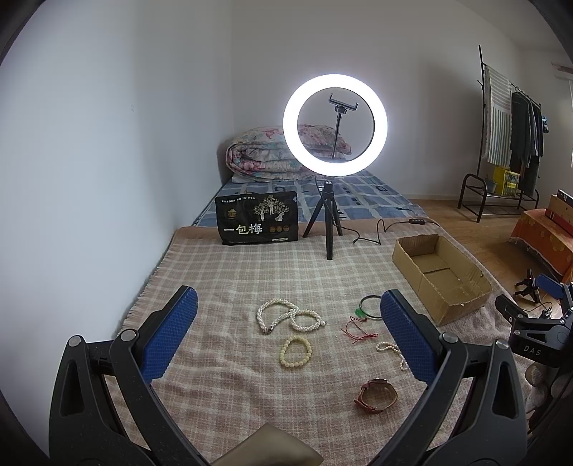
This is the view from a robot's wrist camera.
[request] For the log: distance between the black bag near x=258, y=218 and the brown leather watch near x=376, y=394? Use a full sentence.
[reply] The vector from the black bag near x=258, y=218 to the brown leather watch near x=376, y=394 has a length of 52.2 centimeters.
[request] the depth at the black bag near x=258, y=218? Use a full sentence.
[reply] The camera is separated from the black bag near x=258, y=218 by 62.8 centimeters.
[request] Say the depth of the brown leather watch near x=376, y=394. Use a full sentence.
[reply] From the lens, the brown leather watch near x=376, y=394 is about 24.4 centimeters away.
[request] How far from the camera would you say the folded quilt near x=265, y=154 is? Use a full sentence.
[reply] The camera's distance to the folded quilt near x=265, y=154 comes out to 122.8 centimeters.
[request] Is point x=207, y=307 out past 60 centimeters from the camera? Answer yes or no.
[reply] no
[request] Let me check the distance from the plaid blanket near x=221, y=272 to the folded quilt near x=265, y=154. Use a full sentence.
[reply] The real-world distance between the plaid blanket near x=221, y=272 and the folded quilt near x=265, y=154 is approximately 88.0 centimeters.
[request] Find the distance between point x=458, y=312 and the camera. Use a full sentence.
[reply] Relative to the camera, point x=458, y=312 sits at a depth of 31.3 centimeters.
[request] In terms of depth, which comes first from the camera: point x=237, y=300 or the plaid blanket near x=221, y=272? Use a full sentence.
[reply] Between point x=237, y=300 and the plaid blanket near x=221, y=272, the one more in the foreground is point x=237, y=300.
